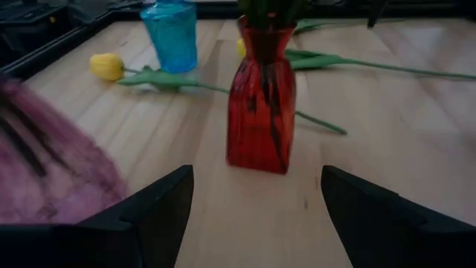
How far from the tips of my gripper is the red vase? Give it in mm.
About 68 millimeters straight-line.

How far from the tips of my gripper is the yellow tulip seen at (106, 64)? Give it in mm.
About 294 millimeters straight-line.

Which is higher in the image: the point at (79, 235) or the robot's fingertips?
In the image, the robot's fingertips appear higher than the point at (79, 235).

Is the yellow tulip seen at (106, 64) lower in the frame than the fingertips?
No.

